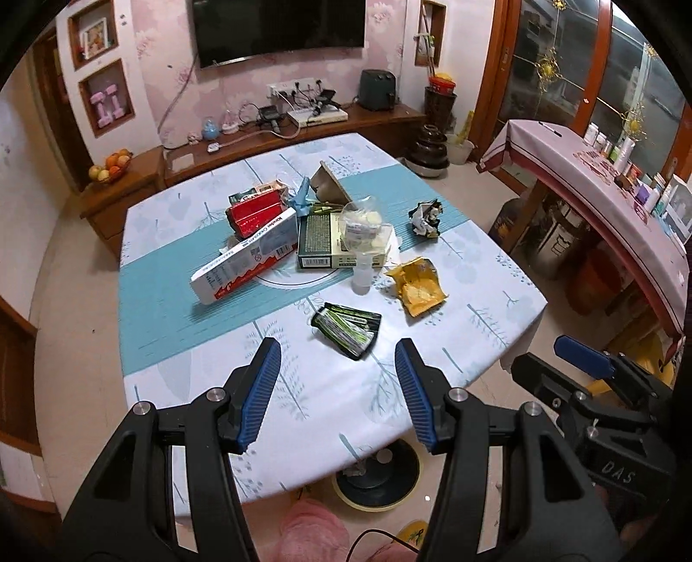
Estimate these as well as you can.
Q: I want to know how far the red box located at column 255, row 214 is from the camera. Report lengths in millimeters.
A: Close to 404 mm.
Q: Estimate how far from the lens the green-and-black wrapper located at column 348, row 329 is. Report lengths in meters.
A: Estimated at 0.330 m.
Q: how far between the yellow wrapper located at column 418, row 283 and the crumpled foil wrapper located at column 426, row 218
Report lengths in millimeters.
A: Best guess: 122 mm.
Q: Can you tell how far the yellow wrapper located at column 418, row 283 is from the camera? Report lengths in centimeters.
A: The depth is 37.8 cm.
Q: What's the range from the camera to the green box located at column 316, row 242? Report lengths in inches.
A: 15.9 in.
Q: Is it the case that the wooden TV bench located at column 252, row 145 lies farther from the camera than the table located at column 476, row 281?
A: yes
